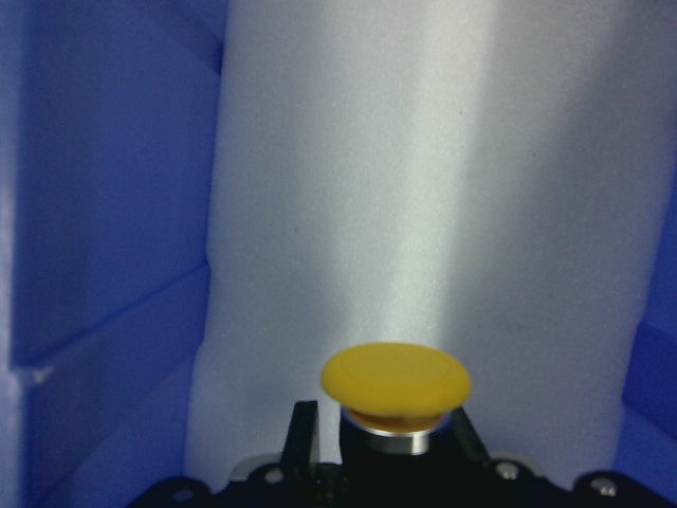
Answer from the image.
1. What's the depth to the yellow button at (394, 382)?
14.1 cm
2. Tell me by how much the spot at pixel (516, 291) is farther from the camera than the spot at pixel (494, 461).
9.0 cm
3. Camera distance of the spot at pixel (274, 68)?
19.3 cm
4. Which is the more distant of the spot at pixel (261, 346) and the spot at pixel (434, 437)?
The spot at pixel (261, 346)
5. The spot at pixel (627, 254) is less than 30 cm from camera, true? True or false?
True
